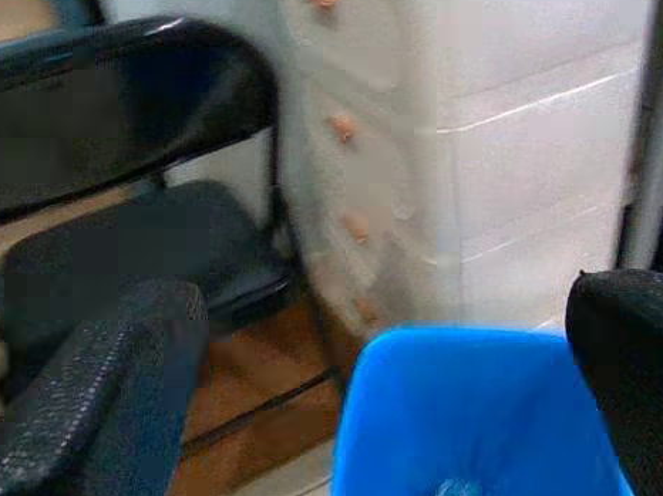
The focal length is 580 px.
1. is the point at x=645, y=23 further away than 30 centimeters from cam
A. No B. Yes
B
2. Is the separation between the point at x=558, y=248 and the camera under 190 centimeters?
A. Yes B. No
A
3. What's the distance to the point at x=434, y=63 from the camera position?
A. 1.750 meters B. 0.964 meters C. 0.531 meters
C
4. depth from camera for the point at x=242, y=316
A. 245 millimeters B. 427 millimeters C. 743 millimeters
C
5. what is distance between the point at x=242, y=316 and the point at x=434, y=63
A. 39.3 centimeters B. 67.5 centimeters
A
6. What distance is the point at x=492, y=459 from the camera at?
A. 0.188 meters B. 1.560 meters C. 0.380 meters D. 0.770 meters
D
